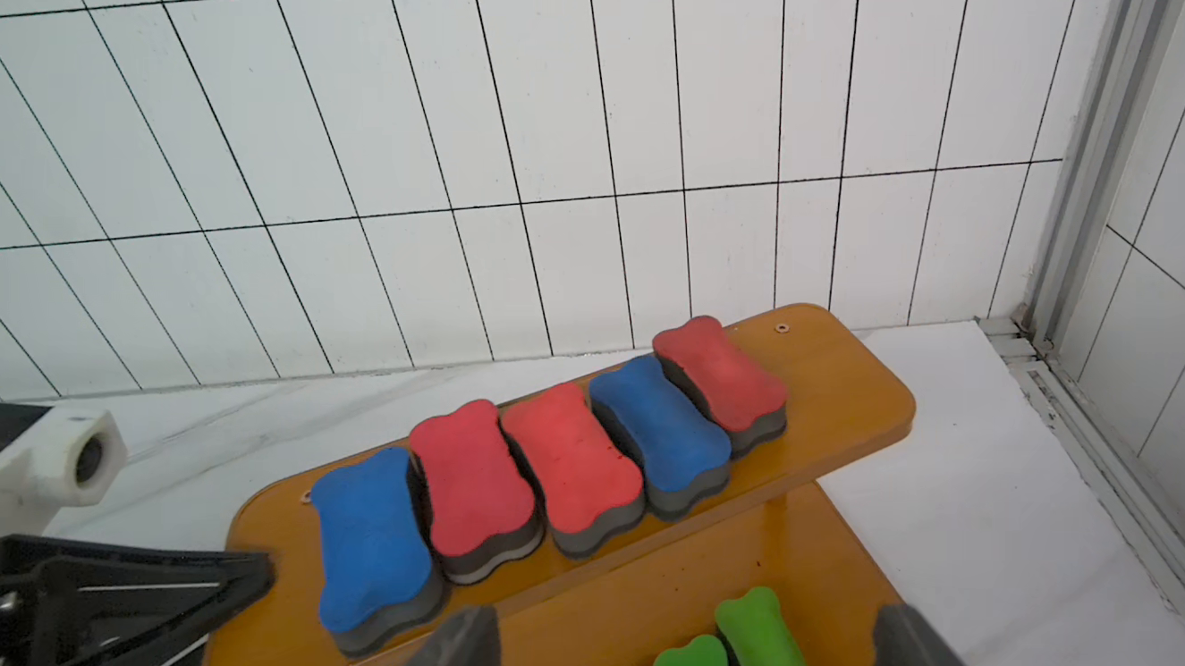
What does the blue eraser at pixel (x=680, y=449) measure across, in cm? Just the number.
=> 3.4
